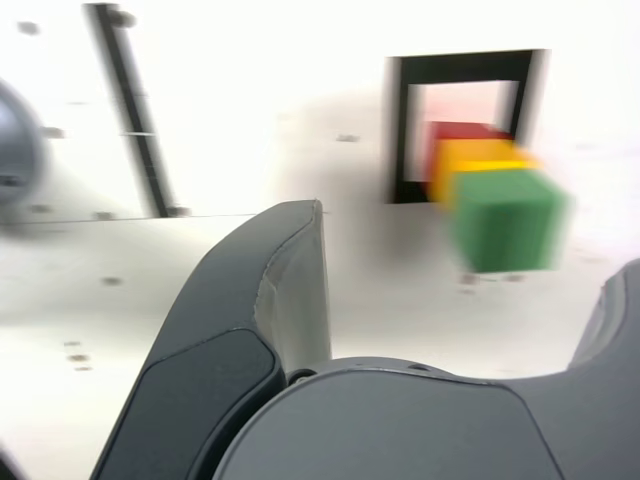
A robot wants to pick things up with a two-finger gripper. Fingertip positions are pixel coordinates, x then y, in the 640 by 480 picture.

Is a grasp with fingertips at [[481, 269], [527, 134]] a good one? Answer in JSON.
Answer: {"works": true}

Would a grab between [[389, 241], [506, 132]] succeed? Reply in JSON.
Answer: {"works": false, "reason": "slips"}

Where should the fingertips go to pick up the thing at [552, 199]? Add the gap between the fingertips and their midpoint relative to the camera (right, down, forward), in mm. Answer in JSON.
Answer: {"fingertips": [[437, 252], [558, 163]], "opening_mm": 79, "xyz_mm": [100, -17, 219]}

